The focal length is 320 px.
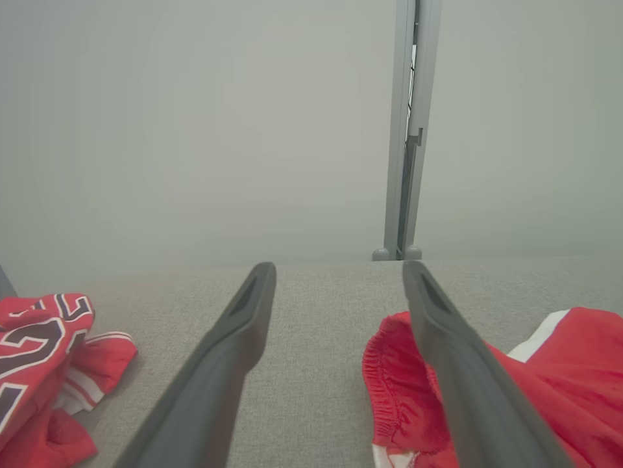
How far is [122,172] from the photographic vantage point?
0.678 metres

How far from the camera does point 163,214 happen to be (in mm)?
715

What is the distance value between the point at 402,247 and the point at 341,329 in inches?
18.77

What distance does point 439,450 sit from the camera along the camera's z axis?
18.0 cm

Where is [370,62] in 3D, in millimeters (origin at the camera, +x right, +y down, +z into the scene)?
(105, -306, 566)

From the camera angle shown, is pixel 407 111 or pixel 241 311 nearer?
pixel 241 311

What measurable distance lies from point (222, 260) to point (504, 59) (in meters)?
0.702

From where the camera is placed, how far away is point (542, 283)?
0.354 metres

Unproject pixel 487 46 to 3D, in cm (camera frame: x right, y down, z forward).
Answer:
(31.4, -33.6, 54.0)

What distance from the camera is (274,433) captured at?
0.215 metres

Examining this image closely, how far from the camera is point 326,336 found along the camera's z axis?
0.297 meters

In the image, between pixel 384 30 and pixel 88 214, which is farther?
pixel 88 214

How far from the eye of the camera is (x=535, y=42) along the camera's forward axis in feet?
1.729

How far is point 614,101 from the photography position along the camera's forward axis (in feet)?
1.792

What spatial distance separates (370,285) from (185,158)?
1.552 ft

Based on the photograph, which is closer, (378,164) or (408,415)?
(408,415)
